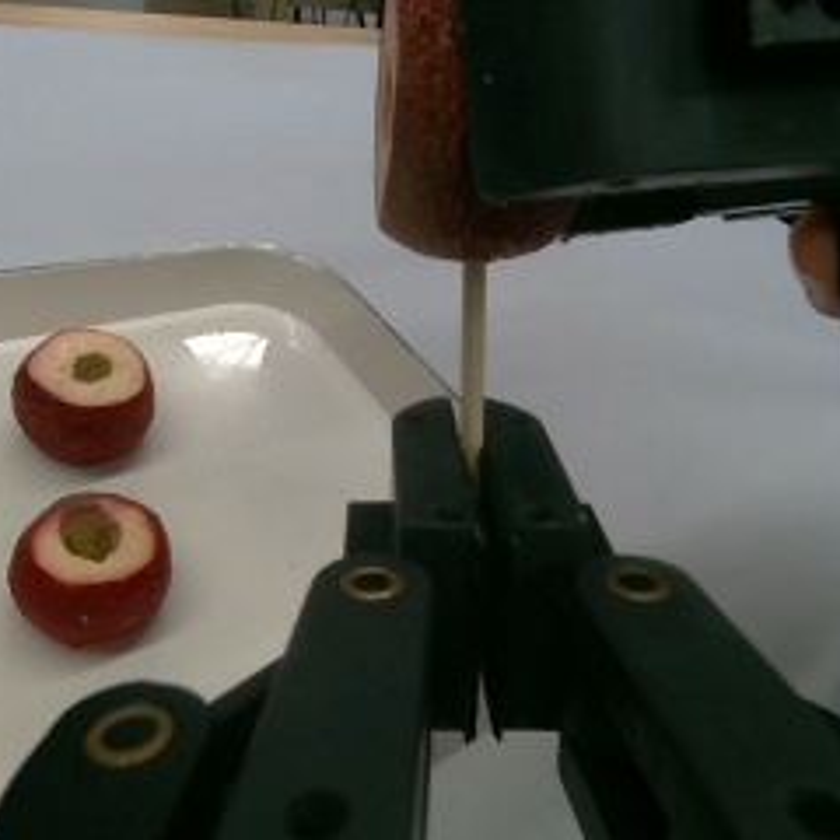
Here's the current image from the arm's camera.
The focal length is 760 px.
breadth of the red speckled fruit at <89, 561> (mm): 28
nearest pick (the red speckled fruit at <89, 561>, the wooden skewer at <477, 341>): wooden skewer
3D distance between the red speckled fruit at <89, 561> and the wooden skewer at <477, 341> (mm): 89
